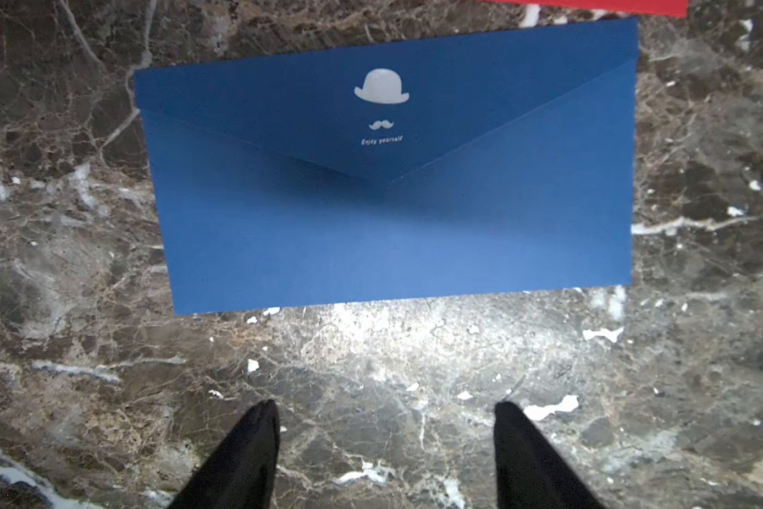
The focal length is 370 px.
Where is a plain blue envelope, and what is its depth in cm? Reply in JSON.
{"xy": [393, 220], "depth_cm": 17.3}
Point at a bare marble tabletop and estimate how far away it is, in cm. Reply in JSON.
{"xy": [28, 243], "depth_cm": 18.4}
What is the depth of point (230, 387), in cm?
19.3
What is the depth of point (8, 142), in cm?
17.6
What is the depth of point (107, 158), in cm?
17.6
